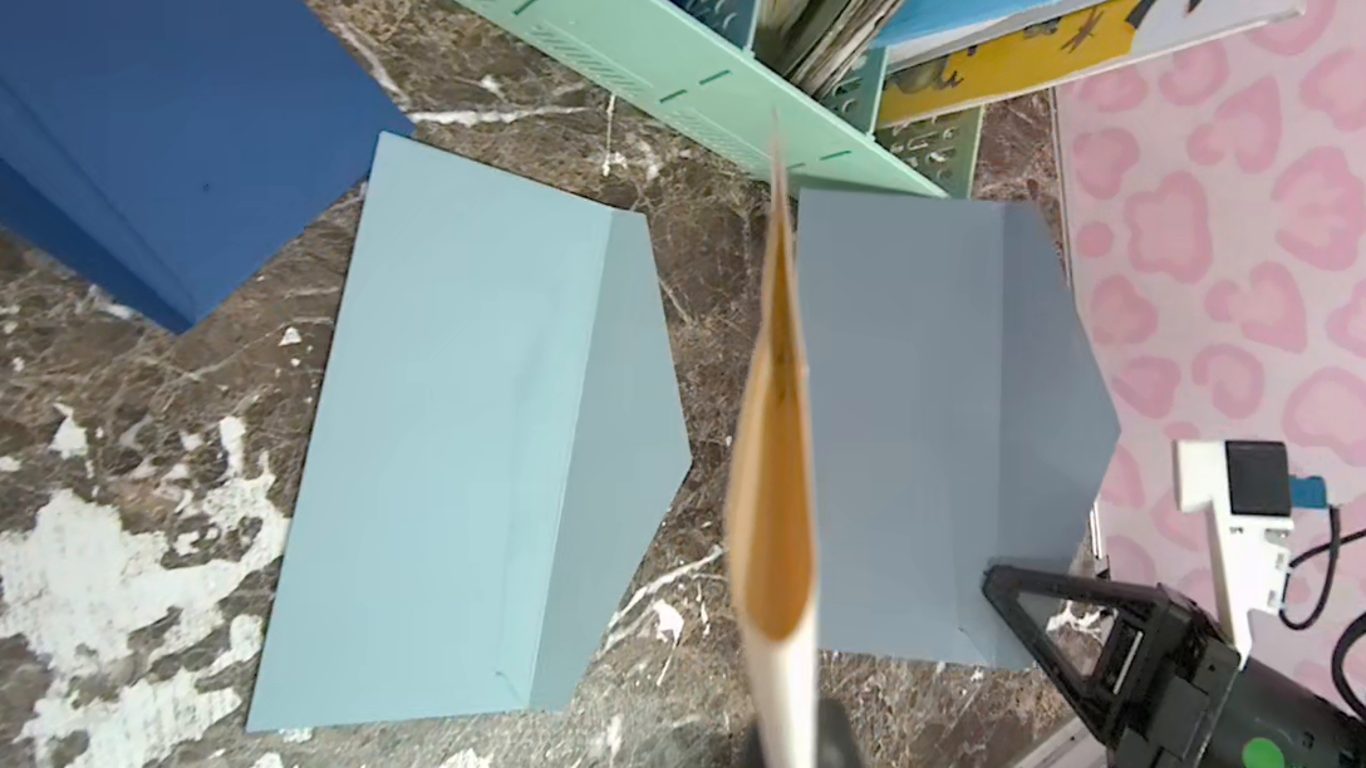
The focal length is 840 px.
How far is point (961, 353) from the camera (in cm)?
43.2
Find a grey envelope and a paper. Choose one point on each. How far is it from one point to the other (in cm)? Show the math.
Grey envelope: pixel (952, 368), depth ≈ 43.1 cm
Paper: pixel (500, 436), depth ≈ 37.8 cm
Gap in the image plane ≈ 21.3 cm
Depth gap = 43.1 − 37.8 = 5.3 cm
Total distance = √(gap in the image plane² + depth gap²) = √(21.3² + 5.3²) = 21.9 cm
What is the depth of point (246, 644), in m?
0.313
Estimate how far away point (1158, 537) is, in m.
0.762
